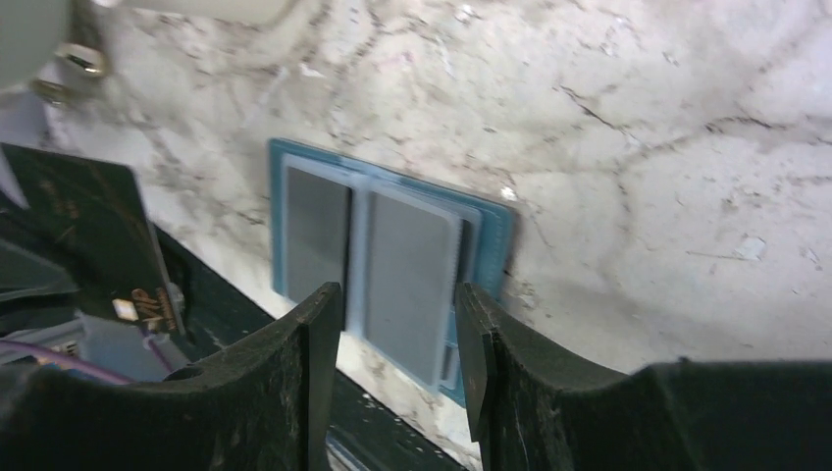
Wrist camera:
hand lined up w/ the dark credit card to within 4.9 centimeters? (yes/no)
Answer:
No.
Along the gripper's pointing direction, how far is the fingertip plane from the dark credit card?
Answer:
Approx. 3 centimeters.
